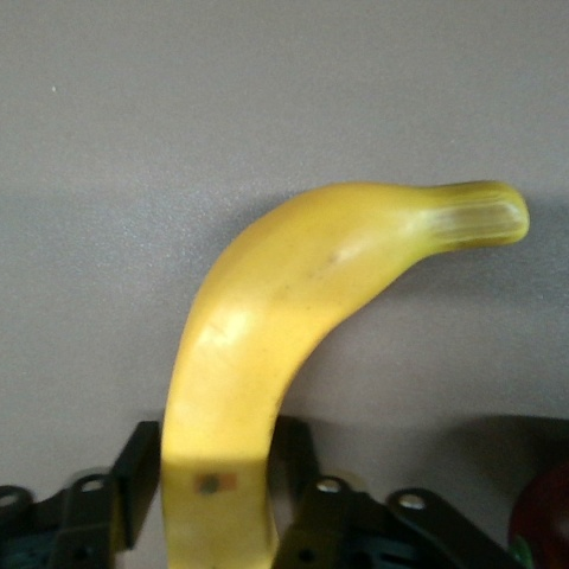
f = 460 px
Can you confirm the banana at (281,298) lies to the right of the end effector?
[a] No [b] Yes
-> b
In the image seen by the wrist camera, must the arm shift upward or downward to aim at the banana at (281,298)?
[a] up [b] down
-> a
